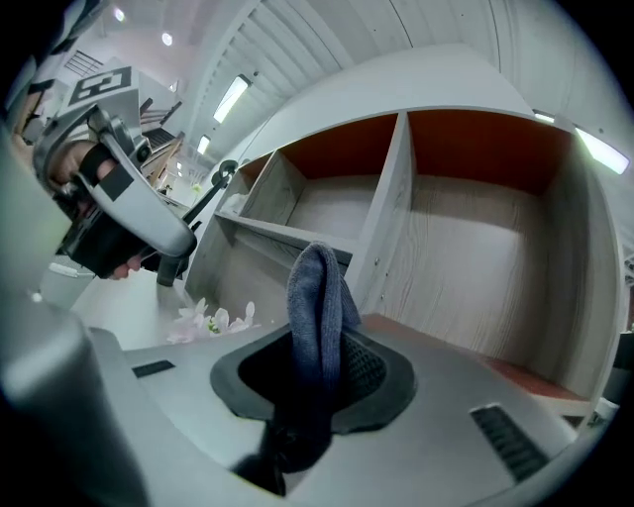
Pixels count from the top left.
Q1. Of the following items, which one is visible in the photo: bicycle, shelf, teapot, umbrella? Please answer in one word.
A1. Shelf

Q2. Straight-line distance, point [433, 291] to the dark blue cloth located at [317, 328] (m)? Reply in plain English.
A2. About 0.191 m, straight-line.

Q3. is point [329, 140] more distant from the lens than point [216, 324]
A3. yes

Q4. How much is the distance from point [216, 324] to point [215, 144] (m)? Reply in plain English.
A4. My estimate is 4.119 m.

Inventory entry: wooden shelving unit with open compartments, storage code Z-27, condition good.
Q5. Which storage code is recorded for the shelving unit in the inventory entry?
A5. Storage code Z-27

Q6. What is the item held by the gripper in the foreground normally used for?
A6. It is normally used for wiping and drying surfaces.

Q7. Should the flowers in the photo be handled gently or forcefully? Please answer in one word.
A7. Gently

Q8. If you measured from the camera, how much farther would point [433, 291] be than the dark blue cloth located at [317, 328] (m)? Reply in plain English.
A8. About 0.095 m further away.

